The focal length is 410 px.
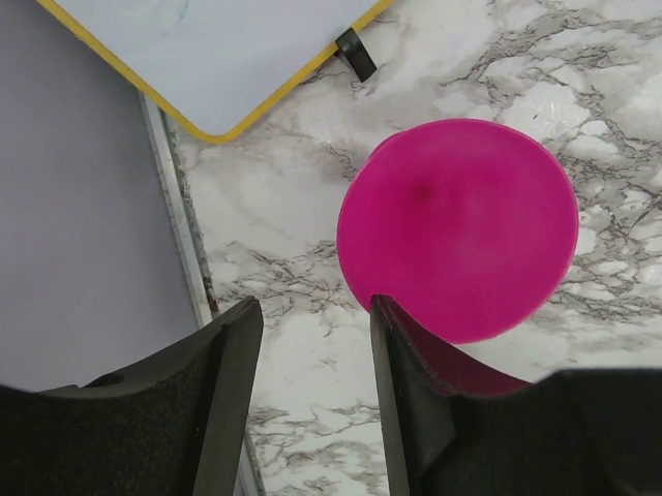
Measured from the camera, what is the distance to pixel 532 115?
27.9cm

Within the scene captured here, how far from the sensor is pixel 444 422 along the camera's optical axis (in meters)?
0.054

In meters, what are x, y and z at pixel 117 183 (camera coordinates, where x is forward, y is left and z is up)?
(0.286, 0.155, 0.050)

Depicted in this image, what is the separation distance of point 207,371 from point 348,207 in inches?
3.12

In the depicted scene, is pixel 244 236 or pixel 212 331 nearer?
pixel 212 331

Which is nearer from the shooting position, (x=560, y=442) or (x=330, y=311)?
(x=560, y=442)

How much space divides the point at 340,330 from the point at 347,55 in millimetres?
208

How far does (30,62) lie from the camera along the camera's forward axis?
22.8 cm

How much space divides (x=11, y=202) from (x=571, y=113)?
0.344m

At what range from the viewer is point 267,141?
302mm

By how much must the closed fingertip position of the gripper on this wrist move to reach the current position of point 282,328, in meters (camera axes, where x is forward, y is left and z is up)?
(0.195, 0.037, -0.045)

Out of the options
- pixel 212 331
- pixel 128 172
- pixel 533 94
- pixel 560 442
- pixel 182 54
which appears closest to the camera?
pixel 560 442

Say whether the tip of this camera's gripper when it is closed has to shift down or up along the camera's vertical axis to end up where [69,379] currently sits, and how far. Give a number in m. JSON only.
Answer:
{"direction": "down", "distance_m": 0.053}

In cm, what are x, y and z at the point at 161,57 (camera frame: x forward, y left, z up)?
(23.4, 10.1, 11.4)

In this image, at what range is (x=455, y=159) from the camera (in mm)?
162

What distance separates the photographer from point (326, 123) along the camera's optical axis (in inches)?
11.59

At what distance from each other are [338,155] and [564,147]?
160 millimetres

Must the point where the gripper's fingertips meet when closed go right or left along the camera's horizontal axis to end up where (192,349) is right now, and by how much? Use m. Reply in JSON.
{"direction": "left", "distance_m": 0.025}

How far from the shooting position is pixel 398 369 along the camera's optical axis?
91mm

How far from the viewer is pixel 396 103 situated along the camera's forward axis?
286mm

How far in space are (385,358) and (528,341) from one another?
26.2 centimetres

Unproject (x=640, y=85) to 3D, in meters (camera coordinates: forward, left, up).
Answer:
(0.268, -0.205, 0.113)

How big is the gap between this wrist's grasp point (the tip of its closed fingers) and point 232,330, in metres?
0.047

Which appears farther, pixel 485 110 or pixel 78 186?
pixel 485 110

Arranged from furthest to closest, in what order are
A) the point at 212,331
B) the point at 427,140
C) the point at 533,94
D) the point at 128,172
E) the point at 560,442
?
the point at 128,172 > the point at 533,94 > the point at 427,140 > the point at 212,331 > the point at 560,442

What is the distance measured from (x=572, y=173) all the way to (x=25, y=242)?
0.346 metres

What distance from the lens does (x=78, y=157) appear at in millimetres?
254
